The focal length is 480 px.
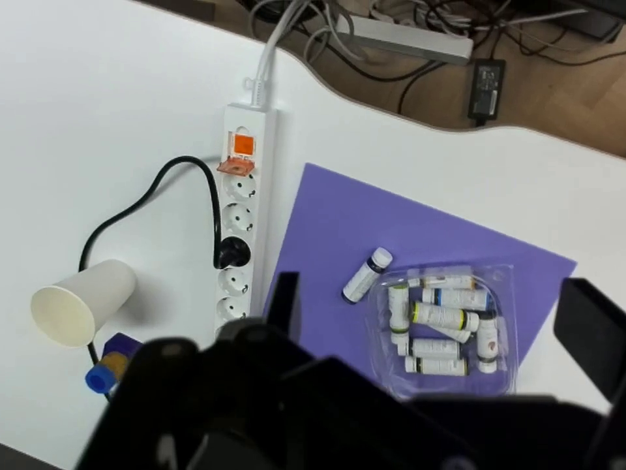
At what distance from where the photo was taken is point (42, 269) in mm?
722

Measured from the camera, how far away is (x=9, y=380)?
83.7 cm

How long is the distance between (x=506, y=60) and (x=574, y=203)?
763 mm

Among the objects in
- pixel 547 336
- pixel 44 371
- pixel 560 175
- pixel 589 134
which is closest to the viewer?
pixel 560 175

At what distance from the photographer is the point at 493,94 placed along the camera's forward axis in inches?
44.67

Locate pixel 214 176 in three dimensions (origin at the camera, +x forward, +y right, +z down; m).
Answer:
(0.592, -0.119, -0.071)

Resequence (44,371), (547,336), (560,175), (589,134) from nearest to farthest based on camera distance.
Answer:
(560,175) < (547,336) < (44,371) < (589,134)

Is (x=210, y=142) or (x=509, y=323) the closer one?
(x=509, y=323)

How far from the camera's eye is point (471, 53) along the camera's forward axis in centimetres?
113.1

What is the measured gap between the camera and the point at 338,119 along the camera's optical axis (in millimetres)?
529

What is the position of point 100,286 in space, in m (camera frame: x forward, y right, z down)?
(0.620, -0.267, 0.065)

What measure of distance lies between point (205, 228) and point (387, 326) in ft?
0.86

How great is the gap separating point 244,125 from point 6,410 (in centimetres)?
71.7

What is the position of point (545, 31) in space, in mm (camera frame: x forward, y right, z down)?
(1077, 536, -471)

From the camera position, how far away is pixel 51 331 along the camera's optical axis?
24.22 inches

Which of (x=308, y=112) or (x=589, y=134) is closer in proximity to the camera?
(x=308, y=112)

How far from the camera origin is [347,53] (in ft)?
4.07

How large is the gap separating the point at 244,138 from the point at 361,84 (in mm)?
816

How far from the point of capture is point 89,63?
580 millimetres

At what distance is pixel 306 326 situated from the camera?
0.64m

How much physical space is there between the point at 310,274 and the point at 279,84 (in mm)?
232

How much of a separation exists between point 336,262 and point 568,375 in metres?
0.32

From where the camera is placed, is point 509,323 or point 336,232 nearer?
point 509,323
